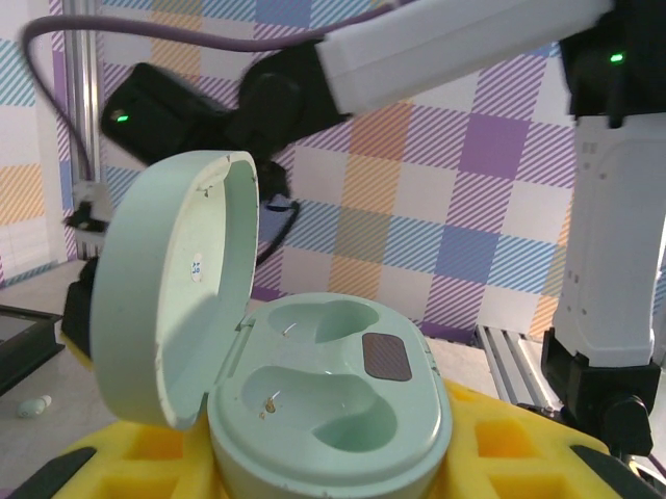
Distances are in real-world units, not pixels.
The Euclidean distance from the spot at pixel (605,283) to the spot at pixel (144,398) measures 13.6 inches.
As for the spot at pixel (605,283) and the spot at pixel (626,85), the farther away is the spot at pixel (605,283).
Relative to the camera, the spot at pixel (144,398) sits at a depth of 2.0 inches.
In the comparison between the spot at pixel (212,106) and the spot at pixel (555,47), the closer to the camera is the spot at pixel (212,106).
